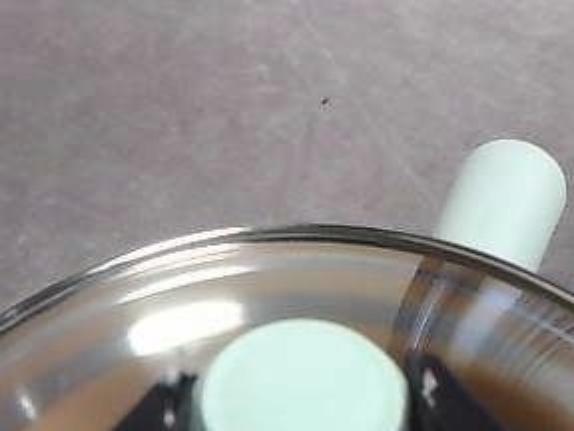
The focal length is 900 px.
* **the point at (x=379, y=184) z distance from camera:** 43.7 centimetres
* **the pot handle located at (x=505, y=198) z distance from camera:** 24.5 centimetres
* **the point at (x=34, y=404)/the point at (x=274, y=6) farther from lens:** the point at (x=274, y=6)
* **far object the point at (x=459, y=396) vs the point at (x=116, y=190):** the point at (x=116, y=190)
* **closer one (the point at (x=371, y=386), the point at (x=501, y=386)):** the point at (x=371, y=386)
* **dist the point at (x=371, y=386) to the point at (x=116, y=190):** 33.5 centimetres
